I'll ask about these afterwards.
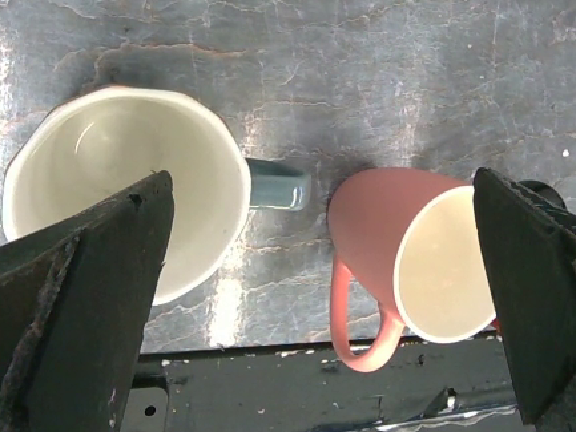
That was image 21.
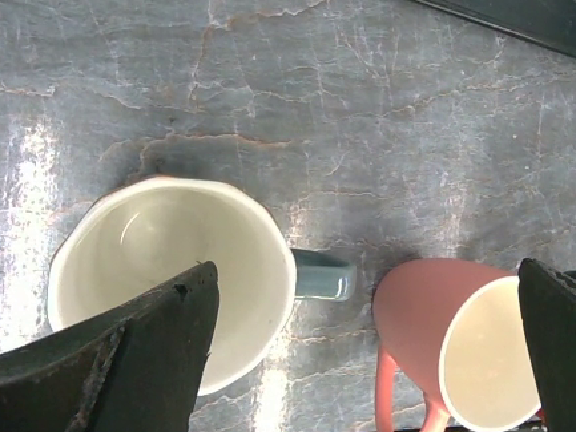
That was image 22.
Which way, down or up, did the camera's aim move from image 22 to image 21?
down
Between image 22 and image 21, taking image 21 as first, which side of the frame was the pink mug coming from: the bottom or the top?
the top
